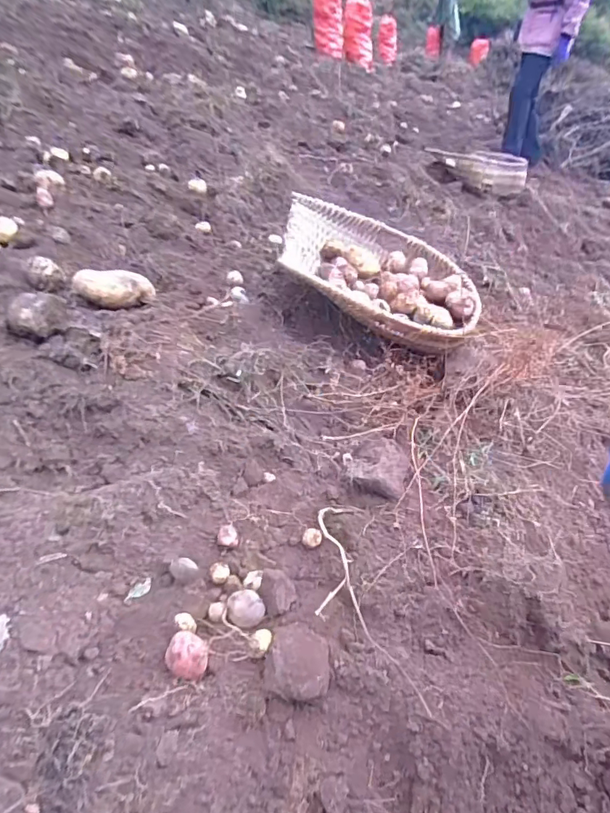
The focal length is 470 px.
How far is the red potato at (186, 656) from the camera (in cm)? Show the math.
Edge pixels: (186, 630), (186, 681)
True size ≈ 7.2 cm
Apparent size = 681 - 630 = 51 px
Distance = focal length × true size / apparent size = 470 × 7.2 / 51 = 66.4 cm
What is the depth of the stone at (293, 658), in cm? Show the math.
Edge pixels: (296, 622), (296, 704)
True size ≈ 11.7 cm
Apparent size = 704 - 622 = 82 px
Distance = focal length × true size / apparent size = 470 × 11.7 / 82 = 67.1 cm
